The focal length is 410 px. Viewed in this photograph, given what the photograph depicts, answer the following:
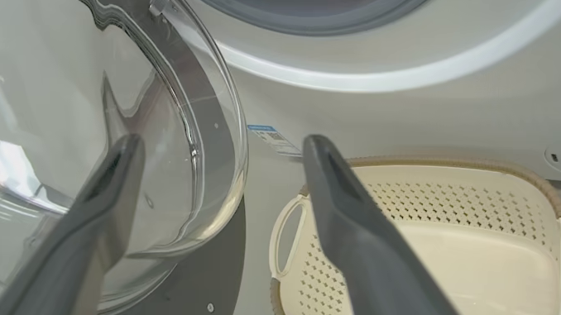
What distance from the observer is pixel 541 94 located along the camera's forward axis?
1.311 feet

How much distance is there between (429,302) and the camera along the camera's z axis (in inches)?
2.80

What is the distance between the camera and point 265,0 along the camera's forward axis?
1.390 ft

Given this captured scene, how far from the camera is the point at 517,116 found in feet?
1.402

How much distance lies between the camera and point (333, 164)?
4.01 inches

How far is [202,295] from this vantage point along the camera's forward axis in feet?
0.914

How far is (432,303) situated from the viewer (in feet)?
0.233
